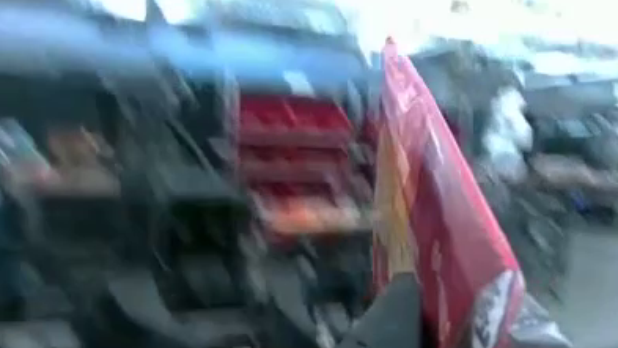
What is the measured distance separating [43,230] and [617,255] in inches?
192.57

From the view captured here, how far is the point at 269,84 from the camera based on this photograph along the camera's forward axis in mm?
4365

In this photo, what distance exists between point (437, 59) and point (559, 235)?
5.839 ft

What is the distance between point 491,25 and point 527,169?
4.356ft

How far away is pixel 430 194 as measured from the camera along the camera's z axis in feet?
0.303

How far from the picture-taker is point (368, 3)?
4.309 meters

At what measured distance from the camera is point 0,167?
8.239 ft

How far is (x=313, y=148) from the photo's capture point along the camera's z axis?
437.9 cm

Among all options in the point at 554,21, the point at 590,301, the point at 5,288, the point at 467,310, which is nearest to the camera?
the point at 467,310

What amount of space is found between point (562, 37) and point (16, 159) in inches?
158.17

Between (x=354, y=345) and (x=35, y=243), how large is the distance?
267.5cm

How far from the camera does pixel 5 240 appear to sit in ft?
7.832

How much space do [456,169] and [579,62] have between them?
4843mm

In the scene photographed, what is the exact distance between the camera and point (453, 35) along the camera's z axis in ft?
13.956

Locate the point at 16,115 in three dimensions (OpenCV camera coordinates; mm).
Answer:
(-2003, -394, 3815)

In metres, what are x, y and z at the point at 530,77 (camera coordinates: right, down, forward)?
(1.942, -0.844, 4.294)

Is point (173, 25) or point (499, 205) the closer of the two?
point (499, 205)

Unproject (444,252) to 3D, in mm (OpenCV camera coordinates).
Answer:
(23, 13, 84)

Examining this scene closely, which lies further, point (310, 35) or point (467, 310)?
point (310, 35)

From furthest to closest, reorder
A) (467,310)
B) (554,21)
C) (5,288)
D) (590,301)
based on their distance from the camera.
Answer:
(554,21) → (590,301) → (5,288) → (467,310)

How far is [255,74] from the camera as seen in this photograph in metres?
4.337

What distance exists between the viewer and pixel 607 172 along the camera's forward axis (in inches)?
170.14

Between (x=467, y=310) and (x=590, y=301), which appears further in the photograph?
(x=590, y=301)
